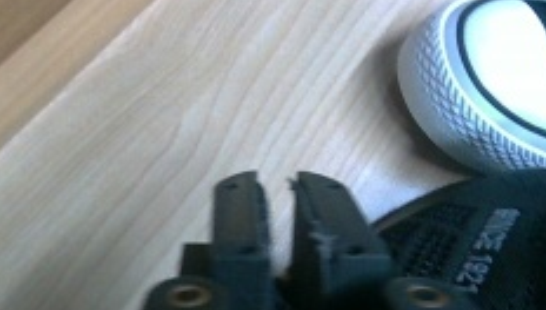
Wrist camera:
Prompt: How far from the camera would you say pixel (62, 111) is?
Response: ~207 millimetres

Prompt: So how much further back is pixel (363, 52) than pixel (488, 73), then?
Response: ~41 millimetres

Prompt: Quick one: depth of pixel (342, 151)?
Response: ~232 millimetres

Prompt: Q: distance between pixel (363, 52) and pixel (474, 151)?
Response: ~70 millimetres

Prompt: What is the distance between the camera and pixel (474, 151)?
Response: ~223 millimetres

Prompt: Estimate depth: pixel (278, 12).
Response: ~251 millimetres

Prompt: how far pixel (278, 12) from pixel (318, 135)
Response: ~64 millimetres

